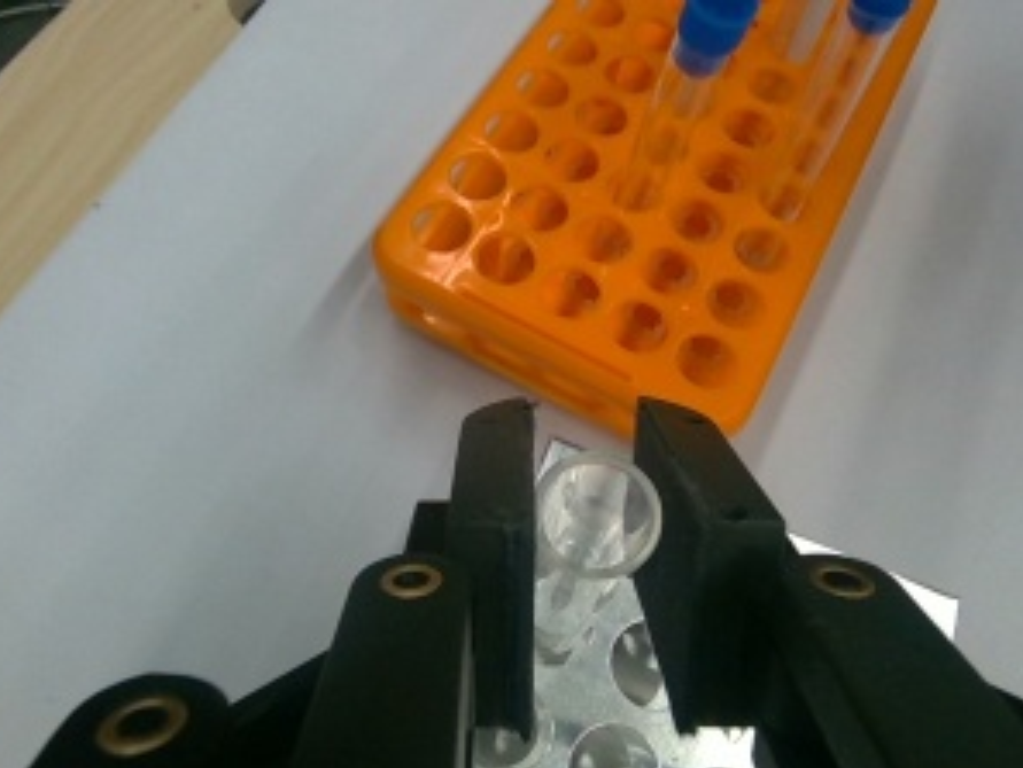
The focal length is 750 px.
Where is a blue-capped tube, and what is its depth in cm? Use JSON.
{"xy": [652, 160], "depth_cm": 22.7}
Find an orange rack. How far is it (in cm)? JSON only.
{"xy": [618, 304], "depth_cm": 22.2}
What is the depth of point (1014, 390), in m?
0.275
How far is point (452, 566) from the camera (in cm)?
7.5
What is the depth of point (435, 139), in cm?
30.4
